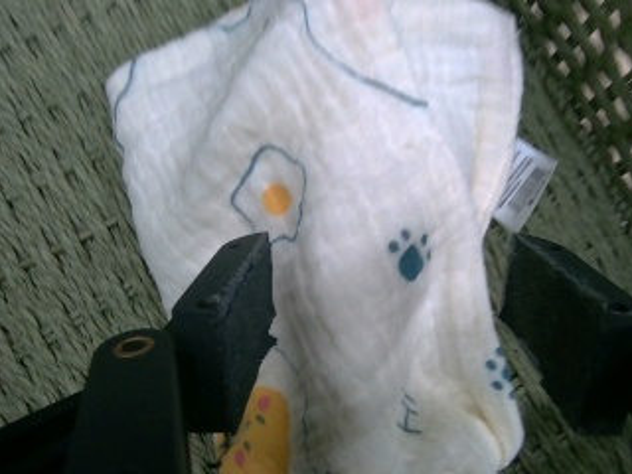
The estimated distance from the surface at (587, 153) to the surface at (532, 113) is 2.9 cm.
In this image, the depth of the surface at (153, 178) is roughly 12.8 cm.
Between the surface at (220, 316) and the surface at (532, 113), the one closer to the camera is the surface at (220, 316).
